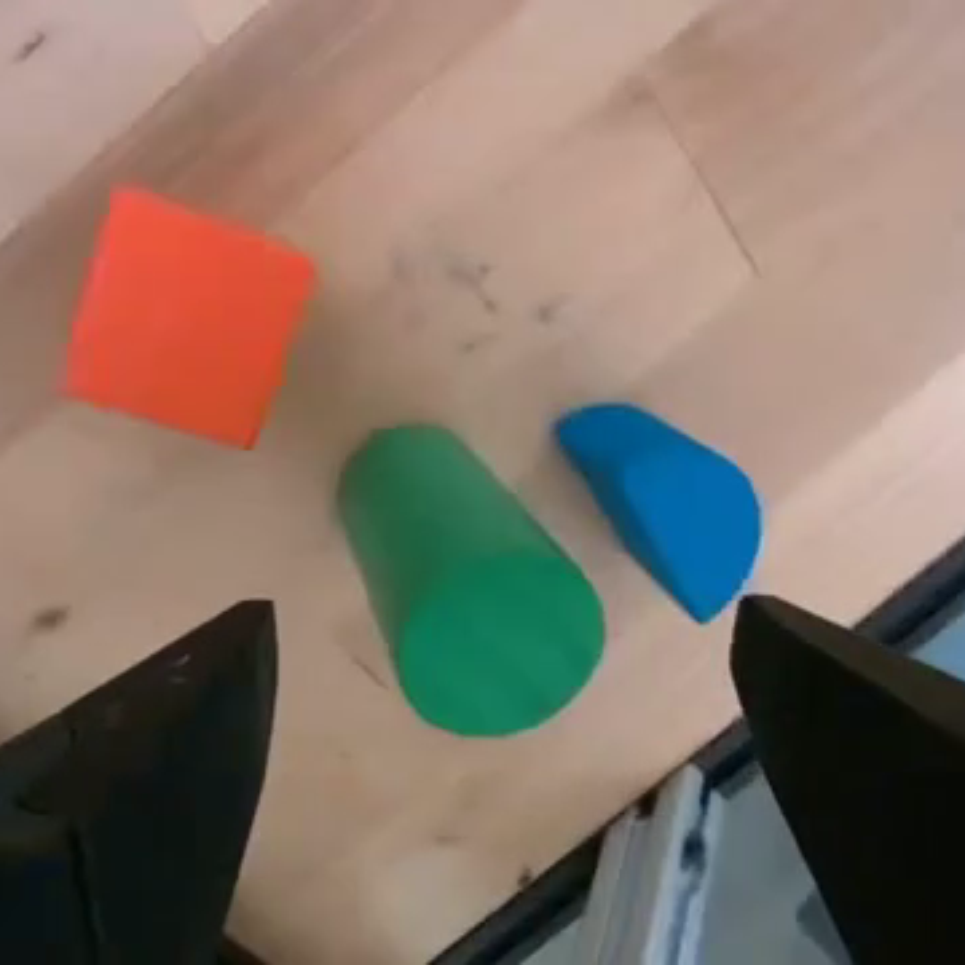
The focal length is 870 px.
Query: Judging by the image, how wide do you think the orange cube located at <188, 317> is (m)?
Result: 0.029 metres
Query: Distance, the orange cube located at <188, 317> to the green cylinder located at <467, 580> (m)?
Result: 0.054 metres
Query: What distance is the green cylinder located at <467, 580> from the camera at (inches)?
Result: 4.7 inches
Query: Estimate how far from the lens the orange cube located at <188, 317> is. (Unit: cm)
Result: 12.2 centimetres
